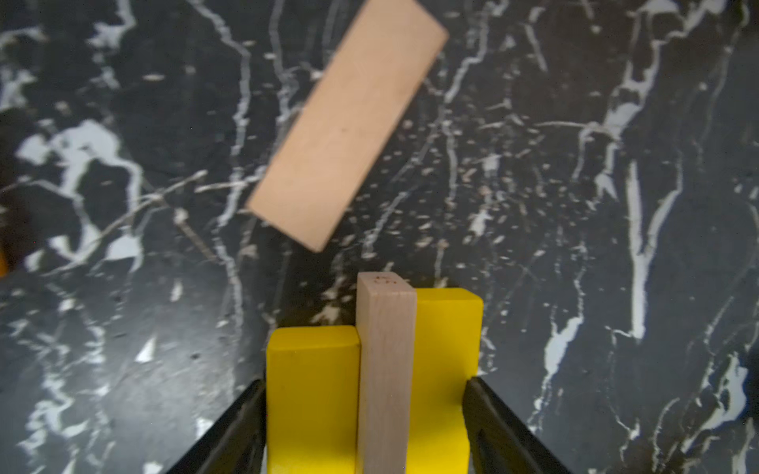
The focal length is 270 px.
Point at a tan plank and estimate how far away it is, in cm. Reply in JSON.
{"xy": [393, 40], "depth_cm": 8.7}
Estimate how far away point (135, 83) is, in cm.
7.7
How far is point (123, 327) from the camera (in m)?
0.084
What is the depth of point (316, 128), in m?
0.086
